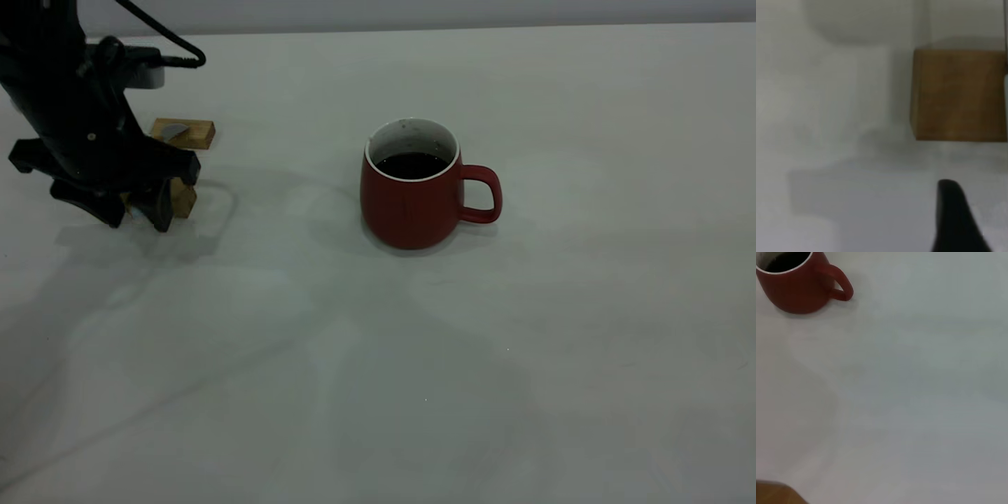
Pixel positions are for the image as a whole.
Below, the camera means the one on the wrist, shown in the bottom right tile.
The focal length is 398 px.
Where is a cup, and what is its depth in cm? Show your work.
Location: (796, 287)
Edges: (769, 299), (824, 253)
Span in the image = √((824 − 769)² + (299 − 253)²) = 72 px
Actual span ≈ 9.9 cm
Depth = focal length × actual span / span in the image = 398 × 9.9 / 72 = 54.7 cm
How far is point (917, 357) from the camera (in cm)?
53.1
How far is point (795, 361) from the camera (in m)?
0.530
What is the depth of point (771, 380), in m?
0.517
